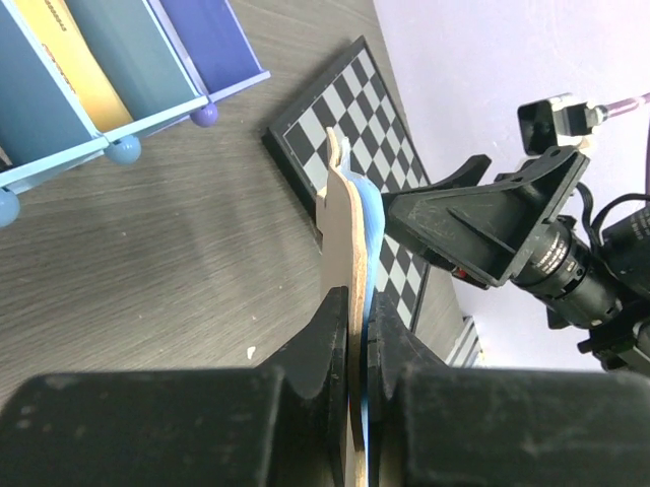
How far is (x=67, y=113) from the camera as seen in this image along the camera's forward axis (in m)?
0.20

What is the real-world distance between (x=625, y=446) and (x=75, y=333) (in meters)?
0.27

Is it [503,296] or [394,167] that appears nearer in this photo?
[394,167]

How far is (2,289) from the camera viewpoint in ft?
0.75

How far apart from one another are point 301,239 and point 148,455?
40.5 cm

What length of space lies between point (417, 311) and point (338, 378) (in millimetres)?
502

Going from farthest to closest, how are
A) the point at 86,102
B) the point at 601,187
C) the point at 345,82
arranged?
the point at 601,187 → the point at 345,82 → the point at 86,102

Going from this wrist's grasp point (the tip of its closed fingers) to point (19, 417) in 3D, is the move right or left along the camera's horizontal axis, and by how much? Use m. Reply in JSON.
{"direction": "left", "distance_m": 0.032}

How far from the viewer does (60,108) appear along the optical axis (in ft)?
0.66

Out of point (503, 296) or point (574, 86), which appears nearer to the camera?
point (574, 86)

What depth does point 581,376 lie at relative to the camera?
32 millimetres

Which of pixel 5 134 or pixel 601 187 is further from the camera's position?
pixel 601 187

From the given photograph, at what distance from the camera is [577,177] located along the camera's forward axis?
9.96 inches

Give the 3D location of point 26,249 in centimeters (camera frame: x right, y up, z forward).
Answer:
(-15.4, -0.3, 24.0)

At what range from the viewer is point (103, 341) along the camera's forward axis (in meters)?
0.26

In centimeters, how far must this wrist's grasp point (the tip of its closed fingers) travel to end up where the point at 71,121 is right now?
15.0

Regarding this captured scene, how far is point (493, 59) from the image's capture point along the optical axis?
693 mm

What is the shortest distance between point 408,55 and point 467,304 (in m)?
0.47

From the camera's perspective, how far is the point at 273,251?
15.75 inches

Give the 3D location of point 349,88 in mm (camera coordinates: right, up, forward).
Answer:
(33, 195, 551)

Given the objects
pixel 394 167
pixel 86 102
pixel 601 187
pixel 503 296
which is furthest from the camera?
pixel 503 296

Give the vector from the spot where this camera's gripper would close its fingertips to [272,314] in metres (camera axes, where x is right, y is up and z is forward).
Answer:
(-0.054, -0.042, 0.232)

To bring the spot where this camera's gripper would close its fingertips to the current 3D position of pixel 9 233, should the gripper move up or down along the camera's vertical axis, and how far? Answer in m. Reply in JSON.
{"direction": "up", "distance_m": 0.024}

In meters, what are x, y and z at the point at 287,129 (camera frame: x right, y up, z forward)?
(-0.034, 0.109, 0.423)

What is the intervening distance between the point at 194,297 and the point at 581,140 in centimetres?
30.0

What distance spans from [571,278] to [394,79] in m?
0.57

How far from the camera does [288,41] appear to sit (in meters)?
0.49
